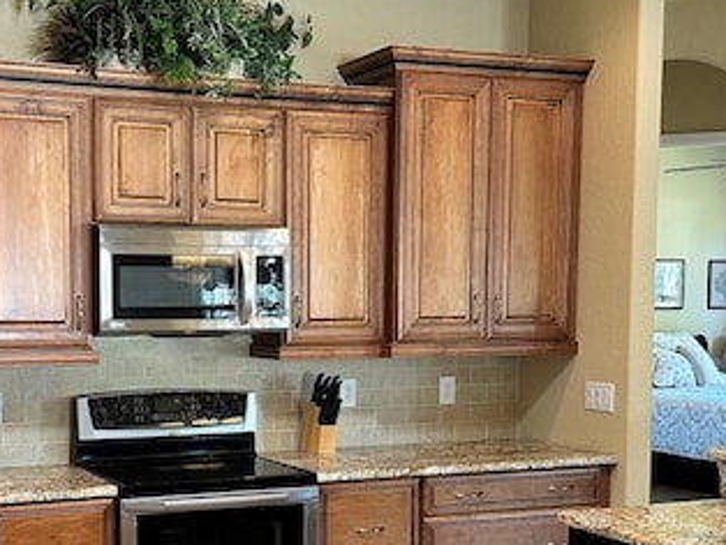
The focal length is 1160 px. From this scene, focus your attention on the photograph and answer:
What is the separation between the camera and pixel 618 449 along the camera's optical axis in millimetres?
4646

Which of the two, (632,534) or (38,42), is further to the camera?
(38,42)

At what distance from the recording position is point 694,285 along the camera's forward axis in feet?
30.7

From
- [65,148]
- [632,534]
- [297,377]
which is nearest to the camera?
[632,534]

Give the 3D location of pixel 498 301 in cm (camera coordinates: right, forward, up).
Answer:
(53, 472, -12)

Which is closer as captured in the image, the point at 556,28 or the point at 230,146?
the point at 230,146

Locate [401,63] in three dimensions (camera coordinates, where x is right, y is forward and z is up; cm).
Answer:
(13, 453, 78)

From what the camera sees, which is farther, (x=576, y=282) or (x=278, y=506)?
(x=576, y=282)

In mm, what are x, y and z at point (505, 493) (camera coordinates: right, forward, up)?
(537, 4451, -840)

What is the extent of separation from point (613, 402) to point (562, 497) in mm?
431

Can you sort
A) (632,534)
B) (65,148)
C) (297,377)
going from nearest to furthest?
(632,534)
(65,148)
(297,377)

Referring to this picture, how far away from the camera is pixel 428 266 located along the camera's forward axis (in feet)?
15.0

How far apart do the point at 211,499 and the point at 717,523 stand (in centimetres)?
160

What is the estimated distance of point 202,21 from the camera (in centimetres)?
410

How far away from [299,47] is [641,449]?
207 cm

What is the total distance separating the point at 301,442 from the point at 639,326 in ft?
4.54

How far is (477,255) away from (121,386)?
1482 millimetres

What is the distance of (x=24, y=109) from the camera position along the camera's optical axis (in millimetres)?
3852

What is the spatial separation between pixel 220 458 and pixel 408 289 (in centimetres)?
97

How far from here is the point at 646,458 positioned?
461 centimetres

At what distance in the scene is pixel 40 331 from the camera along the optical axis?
3.85 metres

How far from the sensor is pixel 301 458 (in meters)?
4.47

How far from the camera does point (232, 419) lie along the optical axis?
446cm
